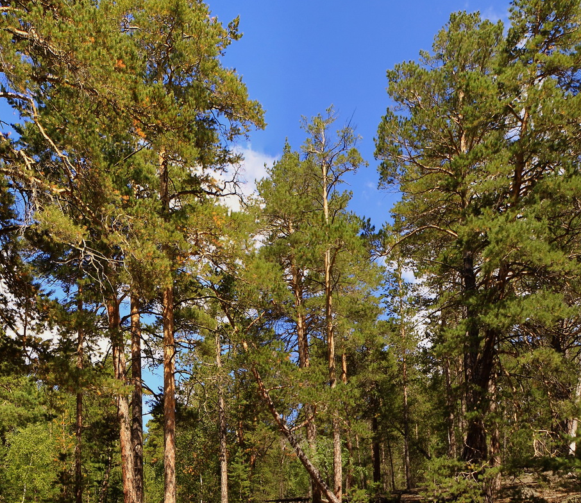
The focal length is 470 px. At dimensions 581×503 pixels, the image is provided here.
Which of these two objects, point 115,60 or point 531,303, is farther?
point 531,303

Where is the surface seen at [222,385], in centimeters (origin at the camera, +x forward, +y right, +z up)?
(1348, -198, -391)

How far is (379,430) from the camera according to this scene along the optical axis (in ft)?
87.0

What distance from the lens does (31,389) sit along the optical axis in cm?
1906

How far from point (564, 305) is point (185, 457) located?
1034 inches

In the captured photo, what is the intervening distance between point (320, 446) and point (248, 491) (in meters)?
7.16

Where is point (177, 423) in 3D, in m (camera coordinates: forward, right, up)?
(15.90, -3.91, -5.96)

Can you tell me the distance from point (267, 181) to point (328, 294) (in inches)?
218

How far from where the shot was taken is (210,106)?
12.9 m

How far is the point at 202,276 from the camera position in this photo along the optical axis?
11459 mm

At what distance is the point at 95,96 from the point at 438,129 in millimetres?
9387

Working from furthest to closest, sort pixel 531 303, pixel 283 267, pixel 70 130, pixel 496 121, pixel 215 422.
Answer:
1. pixel 215 422
2. pixel 283 267
3. pixel 496 121
4. pixel 531 303
5. pixel 70 130

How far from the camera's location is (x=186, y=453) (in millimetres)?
29410

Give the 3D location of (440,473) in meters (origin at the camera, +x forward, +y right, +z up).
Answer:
(11.52, 3.66, -5.45)

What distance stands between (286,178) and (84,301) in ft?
33.2

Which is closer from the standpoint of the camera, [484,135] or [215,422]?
[484,135]

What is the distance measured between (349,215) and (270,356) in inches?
317

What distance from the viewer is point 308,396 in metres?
11.8

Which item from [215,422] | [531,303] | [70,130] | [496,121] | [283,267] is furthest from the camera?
[215,422]

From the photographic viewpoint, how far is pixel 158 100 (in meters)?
10.3

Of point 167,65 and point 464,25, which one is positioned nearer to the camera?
point 167,65

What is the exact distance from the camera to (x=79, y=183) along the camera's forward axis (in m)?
8.87

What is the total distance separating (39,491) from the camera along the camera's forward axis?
27.3 meters
